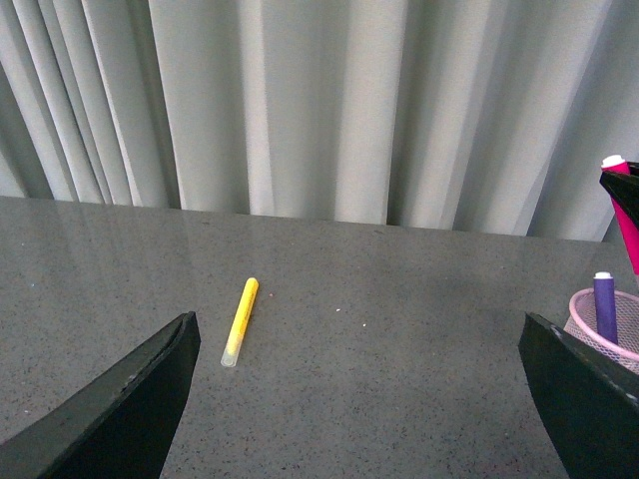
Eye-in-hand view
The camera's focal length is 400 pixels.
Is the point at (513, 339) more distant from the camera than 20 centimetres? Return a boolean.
true
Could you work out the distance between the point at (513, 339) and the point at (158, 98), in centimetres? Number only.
60.4
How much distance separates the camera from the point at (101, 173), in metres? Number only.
0.666
